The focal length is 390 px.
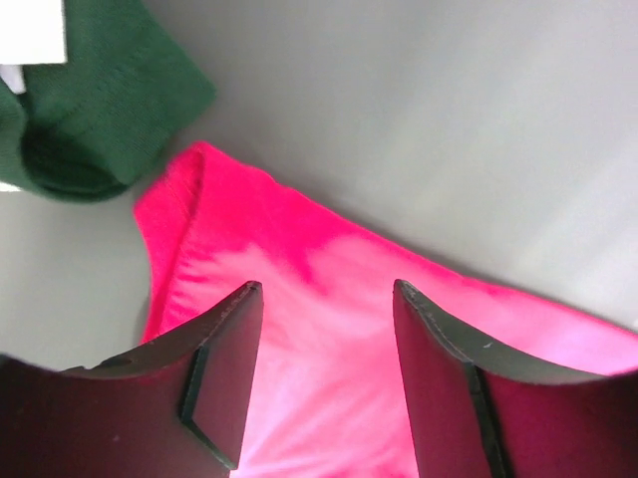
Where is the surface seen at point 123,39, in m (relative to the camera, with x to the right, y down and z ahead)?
(-0.057, -0.057, 0.110)

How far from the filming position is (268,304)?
191mm

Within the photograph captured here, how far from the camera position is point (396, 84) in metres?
0.156

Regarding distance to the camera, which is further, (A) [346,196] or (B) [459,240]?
(B) [459,240]

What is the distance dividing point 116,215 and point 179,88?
59mm

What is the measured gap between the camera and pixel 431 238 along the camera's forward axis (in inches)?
7.93

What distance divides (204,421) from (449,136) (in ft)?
0.490

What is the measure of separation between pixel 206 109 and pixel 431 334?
109 millimetres

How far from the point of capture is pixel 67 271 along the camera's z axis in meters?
0.158

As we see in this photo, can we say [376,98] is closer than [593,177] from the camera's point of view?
Yes

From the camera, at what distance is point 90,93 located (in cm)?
11.0

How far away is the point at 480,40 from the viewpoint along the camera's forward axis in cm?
15.6

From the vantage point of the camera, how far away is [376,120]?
161mm

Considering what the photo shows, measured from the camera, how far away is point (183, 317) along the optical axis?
6.88 inches

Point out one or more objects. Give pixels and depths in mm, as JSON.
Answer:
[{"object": "dark green shirt", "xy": [99, 110], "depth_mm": 113}]

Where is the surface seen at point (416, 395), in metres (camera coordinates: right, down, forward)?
(0.026, 0.044, 0.110)

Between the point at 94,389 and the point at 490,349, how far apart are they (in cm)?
7.2

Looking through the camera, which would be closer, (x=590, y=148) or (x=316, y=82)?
(x=316, y=82)
